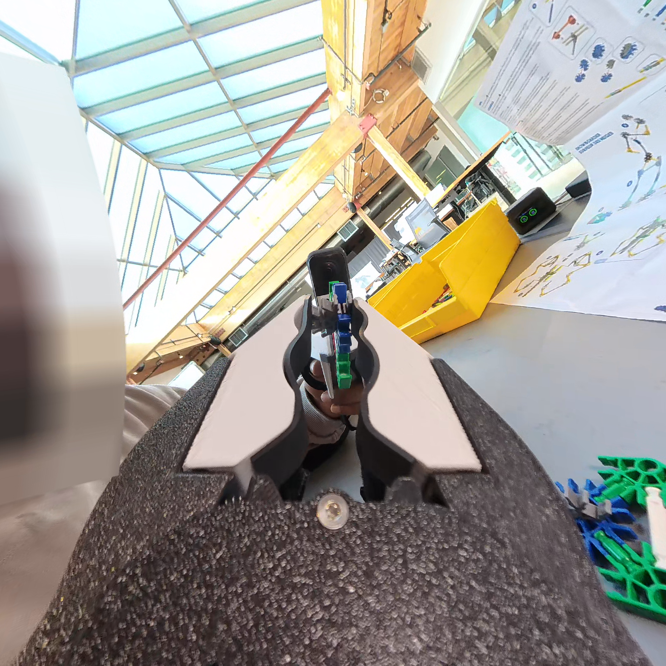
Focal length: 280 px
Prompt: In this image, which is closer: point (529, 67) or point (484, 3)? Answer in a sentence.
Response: That's point (529, 67).

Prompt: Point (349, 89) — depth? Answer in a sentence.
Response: That's 4731 mm.

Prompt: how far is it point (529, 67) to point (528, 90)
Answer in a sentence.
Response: My estimate is 30 mm.

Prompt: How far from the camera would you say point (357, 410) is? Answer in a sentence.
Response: I'd say 289 mm.

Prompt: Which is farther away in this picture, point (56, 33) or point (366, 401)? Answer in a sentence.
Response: Point (56, 33) lies farther out.

